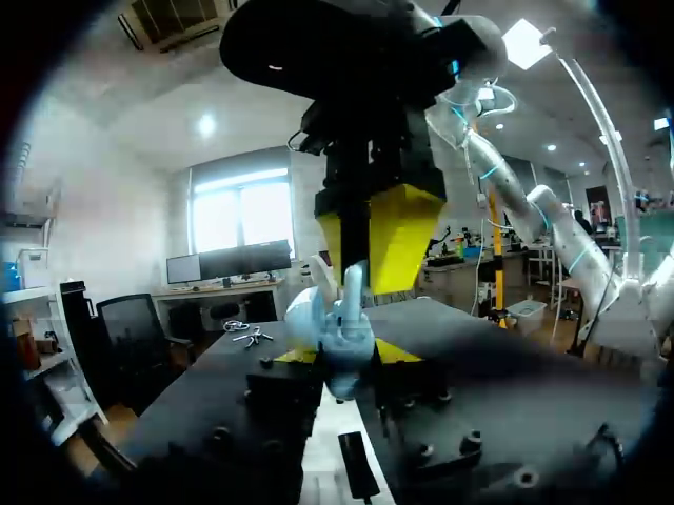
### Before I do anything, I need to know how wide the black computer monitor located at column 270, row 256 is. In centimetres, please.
Best guess: 29.5 cm.

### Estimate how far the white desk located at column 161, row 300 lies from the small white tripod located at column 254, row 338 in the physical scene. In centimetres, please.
Close to 265.7 cm.

